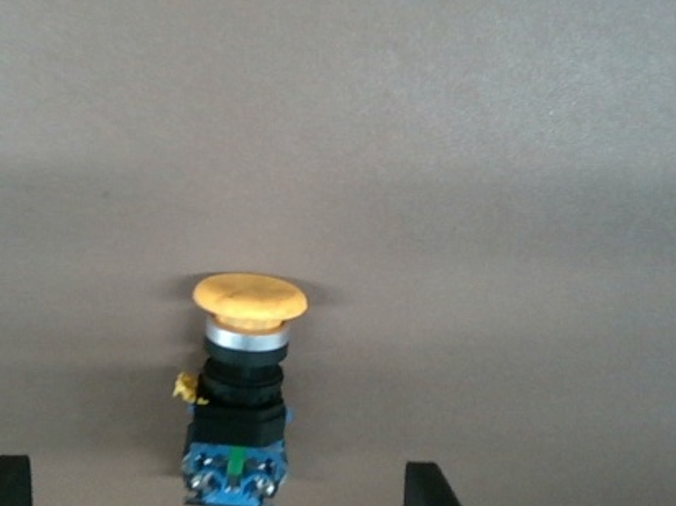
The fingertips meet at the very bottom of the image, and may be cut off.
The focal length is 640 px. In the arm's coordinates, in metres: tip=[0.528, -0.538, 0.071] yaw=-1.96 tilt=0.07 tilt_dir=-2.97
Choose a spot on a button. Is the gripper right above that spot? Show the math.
Button: pixel (241, 388)
Spot straight below the gripper: (222, 419)
Gap right in the picture ≈ 0.006 m
Gap up in the picture ≈ 0.011 m
Picture right, in the arm's axes = (cos(yaw), sin(yaw)) = (cos(-1.96), sin(-1.96)) = (-0.379, -0.925)
Picture up, in the arm's axes = (-sin(yaw), cos(yaw)) = (0.925, -0.379)
Move = gap right × picture right + gap up × picture up = 0.006 × (-0.379, -0.925) + 0.011 × (0.925, -0.379) = (0.008, -0.010) m
New position = tip + move = (0.528, -0.538) + (0.008, -0.010) = (0.536, -0.548) m
Length of the move = √(0.008² + (-0.010)²) = 0.013 m
Lined up (within 0.02 m)? 0.013 < 0.02, so yes
